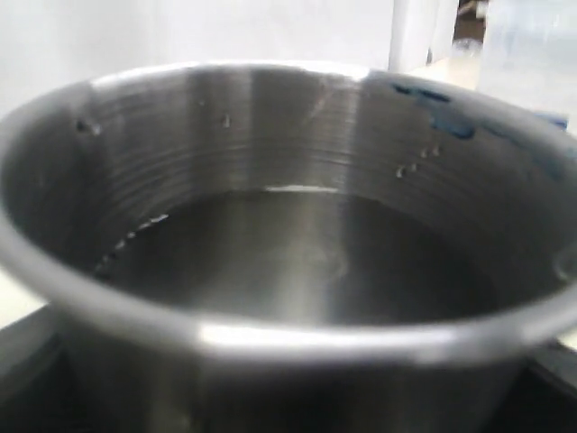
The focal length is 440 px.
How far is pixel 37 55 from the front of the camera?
33.4cm

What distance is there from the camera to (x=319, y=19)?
582mm

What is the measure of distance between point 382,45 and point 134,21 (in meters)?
0.45

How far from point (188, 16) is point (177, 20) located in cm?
1.5

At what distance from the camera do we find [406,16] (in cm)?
72.3

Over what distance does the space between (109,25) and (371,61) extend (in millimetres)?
447

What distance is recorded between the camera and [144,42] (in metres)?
0.40

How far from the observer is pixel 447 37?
86.2 cm

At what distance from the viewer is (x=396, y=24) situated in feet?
2.37

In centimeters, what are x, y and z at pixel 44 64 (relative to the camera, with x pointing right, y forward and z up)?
(-18.3, 34.0, 10.0)

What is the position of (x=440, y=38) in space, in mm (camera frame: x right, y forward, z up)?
(288, 841, 297)

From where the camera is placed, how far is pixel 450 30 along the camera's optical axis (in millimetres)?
860

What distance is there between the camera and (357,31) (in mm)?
651

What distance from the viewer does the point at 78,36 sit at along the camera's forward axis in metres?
0.35

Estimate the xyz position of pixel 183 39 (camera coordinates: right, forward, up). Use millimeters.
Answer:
(-99, 427, 150)

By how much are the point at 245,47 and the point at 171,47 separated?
104 mm
